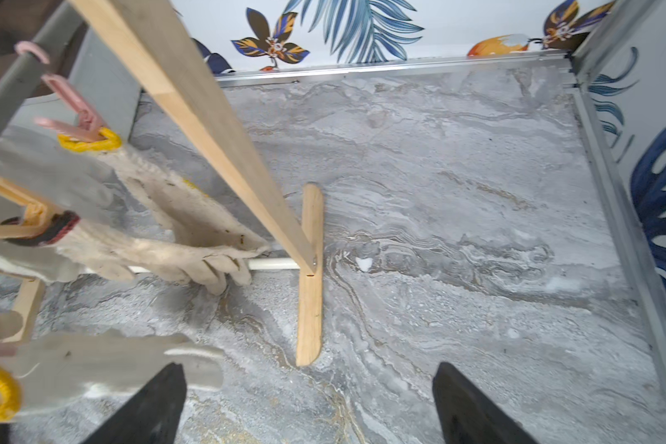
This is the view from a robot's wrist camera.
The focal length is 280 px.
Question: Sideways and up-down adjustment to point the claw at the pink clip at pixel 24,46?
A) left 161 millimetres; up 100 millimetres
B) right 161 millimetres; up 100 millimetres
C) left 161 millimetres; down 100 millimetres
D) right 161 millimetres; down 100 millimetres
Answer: A

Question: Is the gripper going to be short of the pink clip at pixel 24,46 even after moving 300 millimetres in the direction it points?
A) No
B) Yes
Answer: A

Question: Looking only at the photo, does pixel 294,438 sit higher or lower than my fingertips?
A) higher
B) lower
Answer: B

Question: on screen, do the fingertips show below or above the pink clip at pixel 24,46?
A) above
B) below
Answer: B

